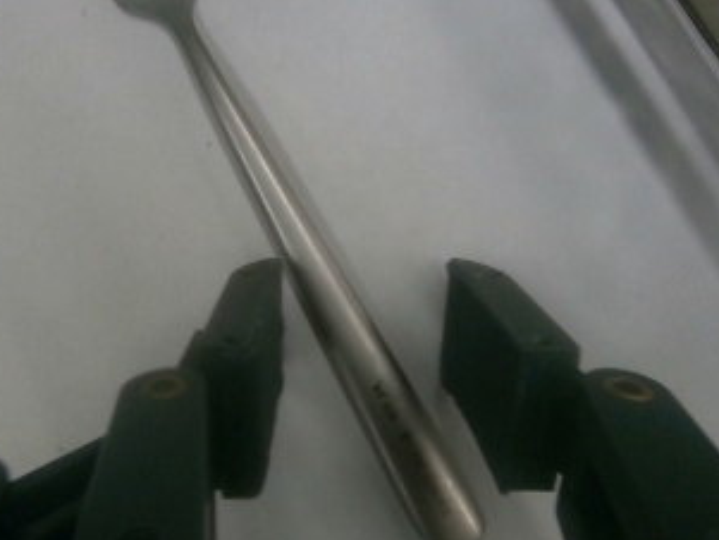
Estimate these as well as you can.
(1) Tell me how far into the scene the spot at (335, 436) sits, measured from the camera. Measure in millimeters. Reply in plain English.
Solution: The spot at (335, 436) has a depth from the camera of 109 mm.
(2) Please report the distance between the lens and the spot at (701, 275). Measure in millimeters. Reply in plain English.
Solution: The distance between the lens and the spot at (701, 275) is 115 mm.
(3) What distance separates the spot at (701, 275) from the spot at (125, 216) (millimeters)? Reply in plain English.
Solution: The spot at (125, 216) lies at a distance from the spot at (701, 275) of about 125 mm.
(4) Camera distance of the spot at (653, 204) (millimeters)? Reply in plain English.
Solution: Measured from the camera, the spot at (653, 204) is 116 mm away.
